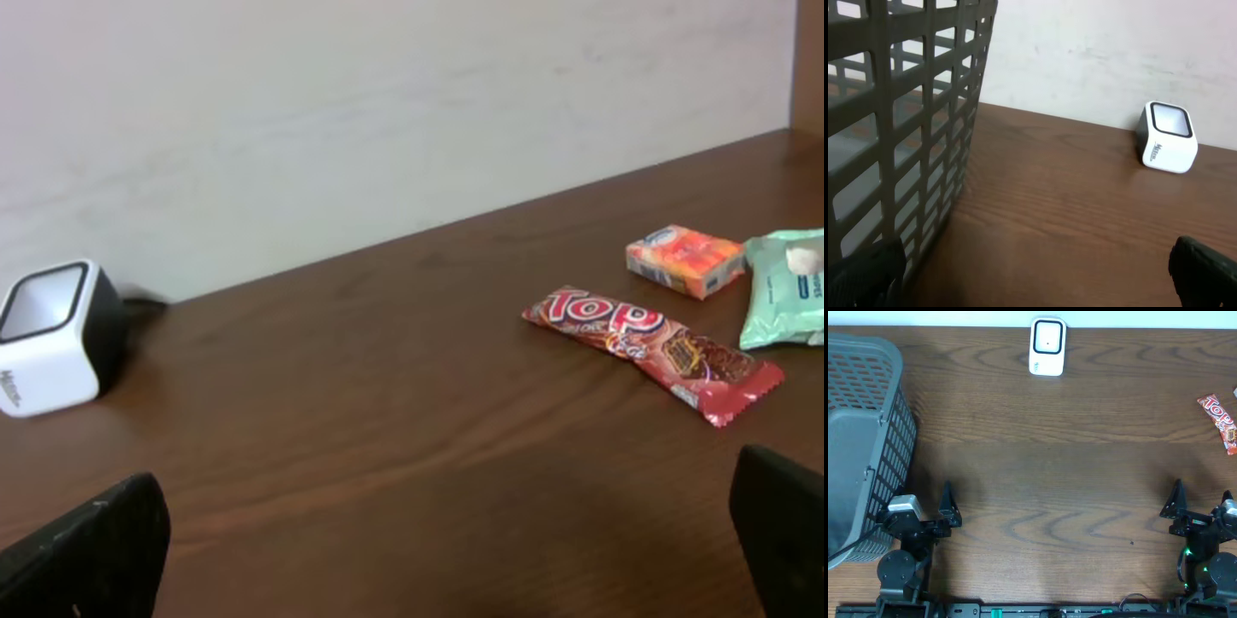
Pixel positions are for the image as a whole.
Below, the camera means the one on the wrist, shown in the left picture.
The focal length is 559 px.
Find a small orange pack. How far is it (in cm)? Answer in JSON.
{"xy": [683, 260], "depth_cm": 40.8}
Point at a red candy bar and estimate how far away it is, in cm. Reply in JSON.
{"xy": [654, 350], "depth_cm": 34.3}
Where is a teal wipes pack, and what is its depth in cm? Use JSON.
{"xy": [811, 287], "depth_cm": 33.6}
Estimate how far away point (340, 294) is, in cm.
53.1
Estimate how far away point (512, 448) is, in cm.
32.3
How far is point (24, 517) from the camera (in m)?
0.360
